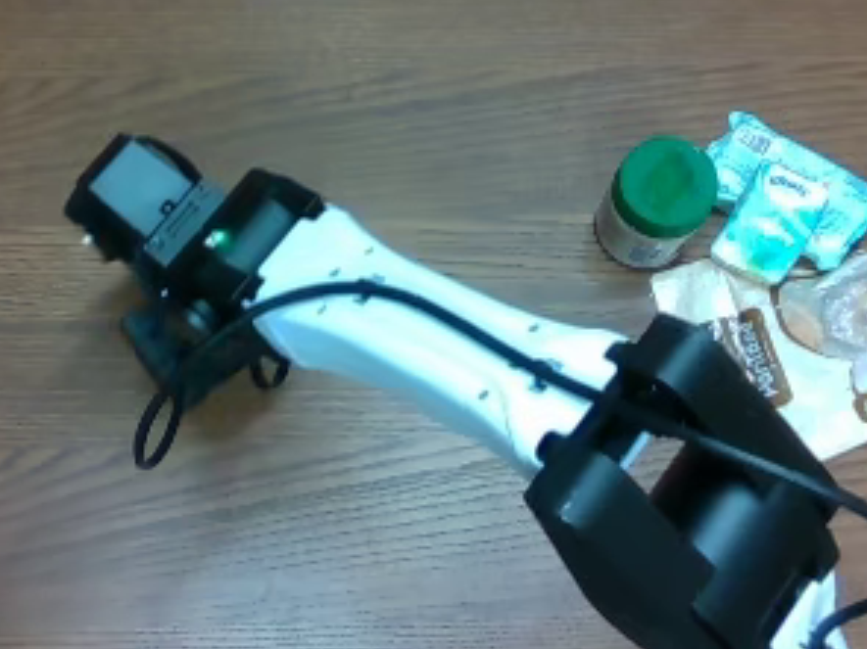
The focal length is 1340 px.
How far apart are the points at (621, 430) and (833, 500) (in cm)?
8.9
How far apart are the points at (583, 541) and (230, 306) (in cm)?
20.7
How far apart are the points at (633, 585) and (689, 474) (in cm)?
6.8
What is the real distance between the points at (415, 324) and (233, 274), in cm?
10.0
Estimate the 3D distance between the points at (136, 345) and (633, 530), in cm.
38.4
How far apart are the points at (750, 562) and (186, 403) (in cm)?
37.1
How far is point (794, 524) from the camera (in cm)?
51.1
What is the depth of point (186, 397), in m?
0.786
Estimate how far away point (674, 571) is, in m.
0.485
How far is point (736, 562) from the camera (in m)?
0.503
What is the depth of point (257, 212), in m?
0.627
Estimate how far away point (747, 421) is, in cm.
49.8
